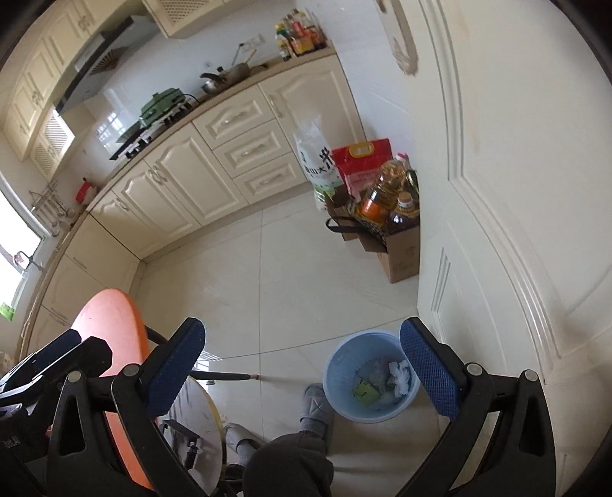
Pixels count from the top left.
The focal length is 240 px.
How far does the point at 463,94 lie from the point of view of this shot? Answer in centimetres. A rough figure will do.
14cm
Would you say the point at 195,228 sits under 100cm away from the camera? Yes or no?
no
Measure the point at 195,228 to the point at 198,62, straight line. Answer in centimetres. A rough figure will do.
124cm
